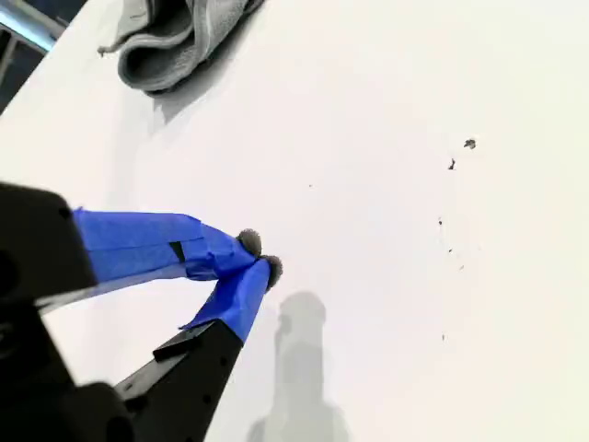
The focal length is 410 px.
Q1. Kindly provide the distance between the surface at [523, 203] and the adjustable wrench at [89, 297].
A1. This photo doesn't show any adjustable wrench.

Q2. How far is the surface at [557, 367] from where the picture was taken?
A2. 99 millimetres

